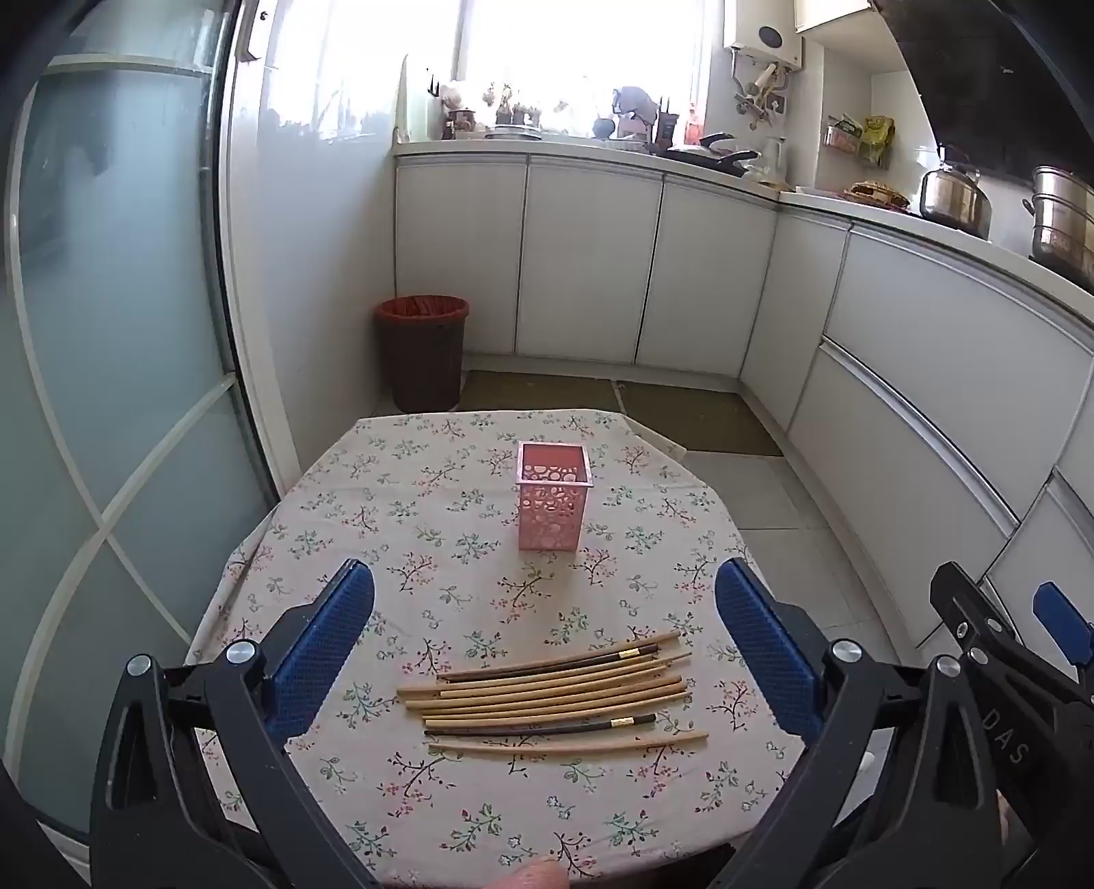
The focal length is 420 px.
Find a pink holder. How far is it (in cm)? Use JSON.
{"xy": [552, 464], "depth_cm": 48.2}
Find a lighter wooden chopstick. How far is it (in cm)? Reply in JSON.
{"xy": [643, 701], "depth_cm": 32.1}
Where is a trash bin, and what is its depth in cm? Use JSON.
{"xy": [419, 332], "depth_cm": 102.1}
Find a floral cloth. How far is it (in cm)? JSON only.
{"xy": [416, 498], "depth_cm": 52.4}
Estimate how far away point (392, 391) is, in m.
1.195
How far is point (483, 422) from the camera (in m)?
0.668
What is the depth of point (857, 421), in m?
0.784
